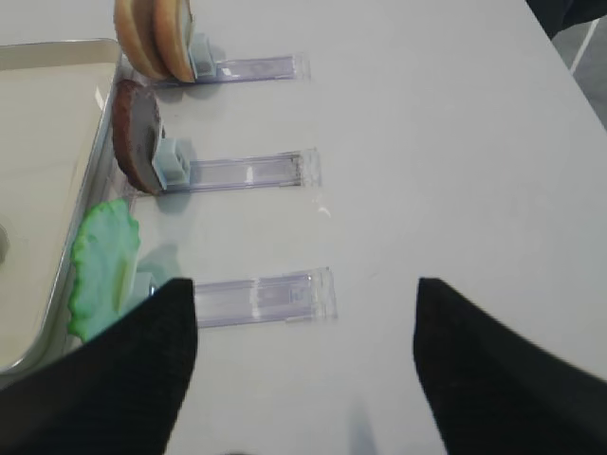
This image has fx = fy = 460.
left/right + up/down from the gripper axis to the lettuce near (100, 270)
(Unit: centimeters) left by 11.9, then down by 6.4
